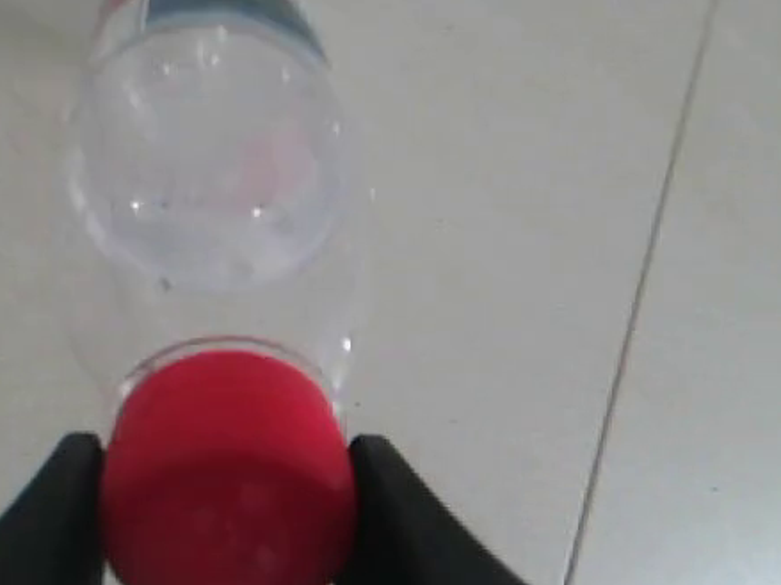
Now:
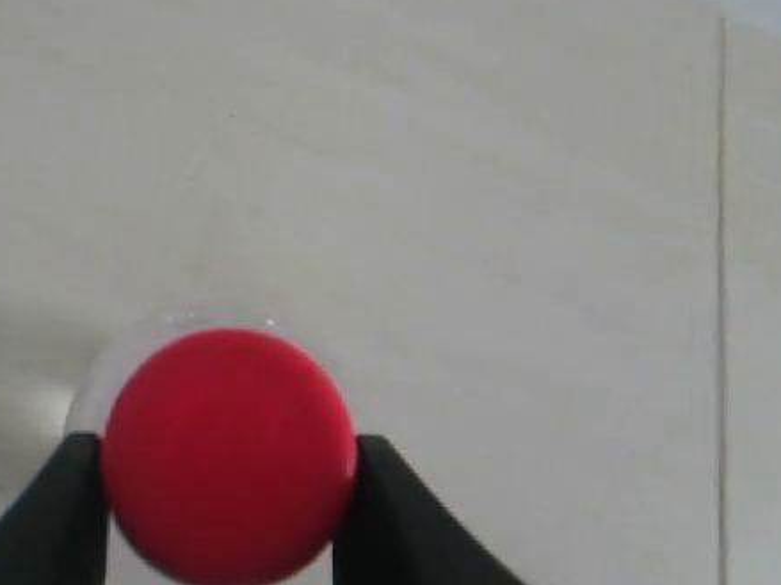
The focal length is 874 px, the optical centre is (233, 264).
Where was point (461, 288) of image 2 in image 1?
[397, 167]
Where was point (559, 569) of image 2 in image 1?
[442, 473]
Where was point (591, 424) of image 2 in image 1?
[501, 330]
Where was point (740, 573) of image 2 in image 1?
[614, 496]
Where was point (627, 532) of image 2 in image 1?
[514, 443]
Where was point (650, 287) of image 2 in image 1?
[587, 197]
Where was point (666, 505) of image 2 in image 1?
[557, 421]
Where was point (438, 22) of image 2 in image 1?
out of view
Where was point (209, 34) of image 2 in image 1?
out of view
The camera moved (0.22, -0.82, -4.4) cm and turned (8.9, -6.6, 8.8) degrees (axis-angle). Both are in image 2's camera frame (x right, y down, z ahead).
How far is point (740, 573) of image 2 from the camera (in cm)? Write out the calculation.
Same point in image 1: (614, 496)
Lens distortion: small
Without the rotation = (614, 496) rotated by (-8.9, 6.6, -8.8) degrees = (812, 591)
Parallax in x = 812 - 740 = 72 px
Pixels from centre = 812 - 233 = 579 px
Depth = (focal length * move right - pixels from centre * move ahead) / parallax = (874 * 0.22 - 579 * (-4.4)) / 72 = (192.28 - (-2547.6)) / 72 = 2739.88 / 72 = 38.1 cm
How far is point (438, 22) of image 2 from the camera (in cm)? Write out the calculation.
Same point in image 1: out of view, so can't triangulate
Depth ≈ 41.8 cm
